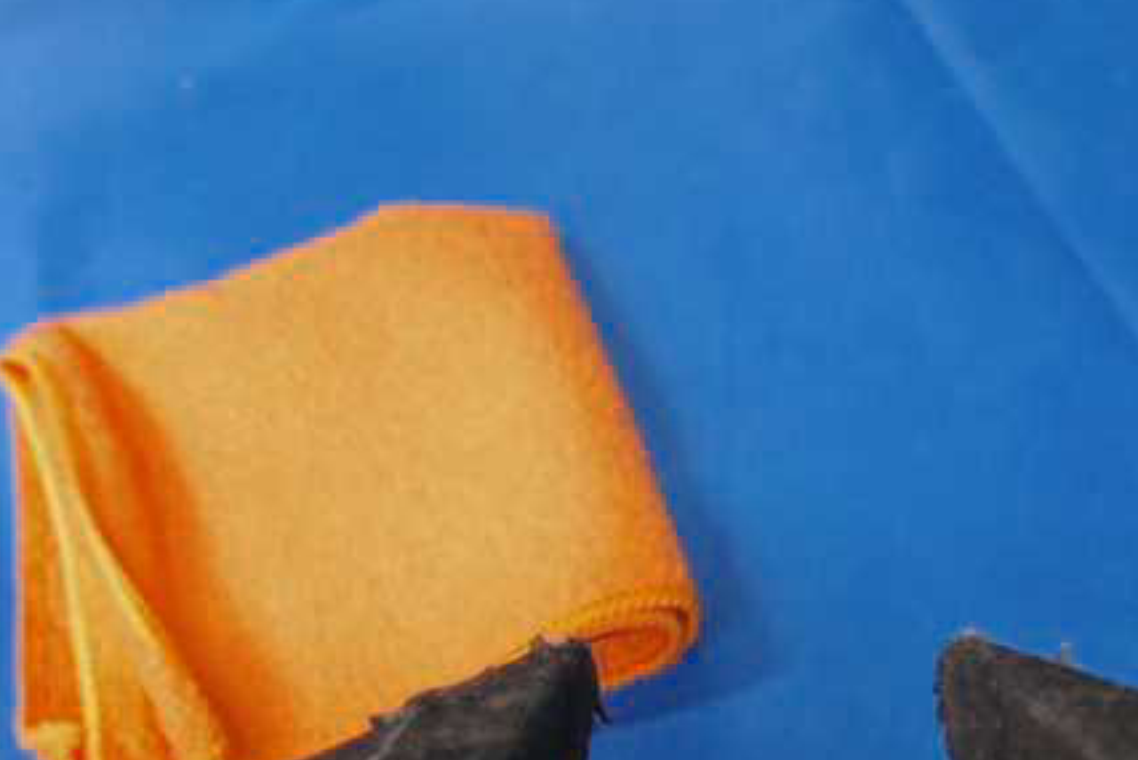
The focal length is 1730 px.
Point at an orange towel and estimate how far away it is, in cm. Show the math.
Location: (334, 486)
Endpoints: (19, 581), (630, 410)
Apparent size = sqrt((630 - 19)^2 + (581 - 410)^2) = 634 px
True size ≈ 13.7 cm
Depth = focal length * true size / apparent size = 1730 * 13.7 / 634 = 37.4 cm
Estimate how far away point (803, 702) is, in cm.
35.3
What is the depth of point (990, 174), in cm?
44.3
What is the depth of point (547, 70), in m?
0.478
